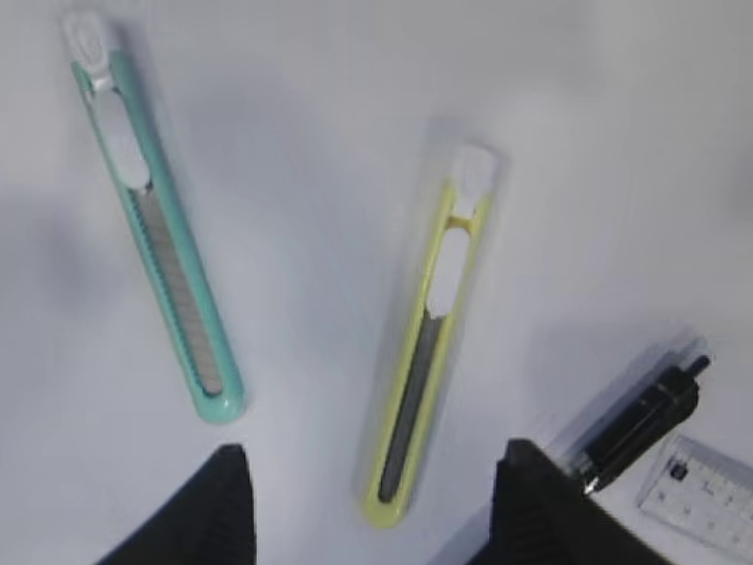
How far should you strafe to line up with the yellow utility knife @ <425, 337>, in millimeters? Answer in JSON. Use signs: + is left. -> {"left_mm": -20}
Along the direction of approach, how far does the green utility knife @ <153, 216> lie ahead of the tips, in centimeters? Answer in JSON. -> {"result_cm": 11.2}
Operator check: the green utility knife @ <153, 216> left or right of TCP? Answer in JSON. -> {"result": "left"}
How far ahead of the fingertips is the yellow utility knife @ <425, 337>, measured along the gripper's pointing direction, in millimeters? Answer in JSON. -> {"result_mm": 103}
